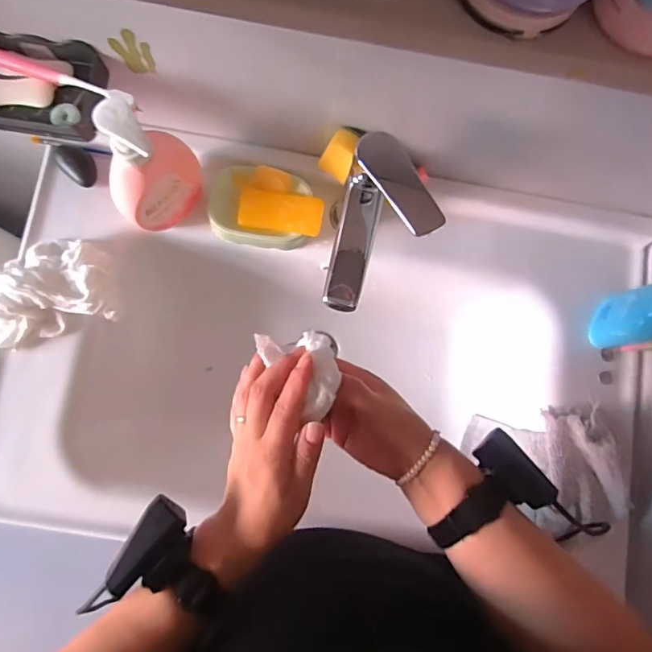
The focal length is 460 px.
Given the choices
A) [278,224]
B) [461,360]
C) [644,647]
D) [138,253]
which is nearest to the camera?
[644,647]

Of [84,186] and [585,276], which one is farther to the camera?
[585,276]

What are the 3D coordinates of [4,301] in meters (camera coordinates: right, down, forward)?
(-0.371, -0.028, 0.511)

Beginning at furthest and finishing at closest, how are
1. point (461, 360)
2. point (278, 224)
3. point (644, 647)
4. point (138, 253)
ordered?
point (461, 360) > point (138, 253) > point (278, 224) > point (644, 647)

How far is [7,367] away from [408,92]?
0.569 meters

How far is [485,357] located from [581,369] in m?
0.120

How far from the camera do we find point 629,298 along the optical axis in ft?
1.905

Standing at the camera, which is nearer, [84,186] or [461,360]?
[84,186]

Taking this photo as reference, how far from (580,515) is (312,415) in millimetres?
409

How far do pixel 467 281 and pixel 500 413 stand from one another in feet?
0.639

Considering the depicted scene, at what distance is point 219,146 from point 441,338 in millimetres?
422

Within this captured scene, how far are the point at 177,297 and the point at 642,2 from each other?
1.911ft

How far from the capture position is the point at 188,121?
56.8 cm

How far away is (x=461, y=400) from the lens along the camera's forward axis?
0.702m

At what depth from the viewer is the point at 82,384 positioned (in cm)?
55.5

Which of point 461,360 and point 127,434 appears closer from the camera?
point 127,434

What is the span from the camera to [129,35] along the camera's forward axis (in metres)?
0.424

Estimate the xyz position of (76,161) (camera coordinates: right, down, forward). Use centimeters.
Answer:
(-32.0, -21.0, 56.9)

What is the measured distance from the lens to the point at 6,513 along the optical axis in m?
0.535

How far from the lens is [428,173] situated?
1.870ft

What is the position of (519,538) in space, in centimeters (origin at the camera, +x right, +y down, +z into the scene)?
(15.3, 16.9, 37.5)

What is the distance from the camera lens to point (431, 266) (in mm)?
695

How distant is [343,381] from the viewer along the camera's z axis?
1.232ft
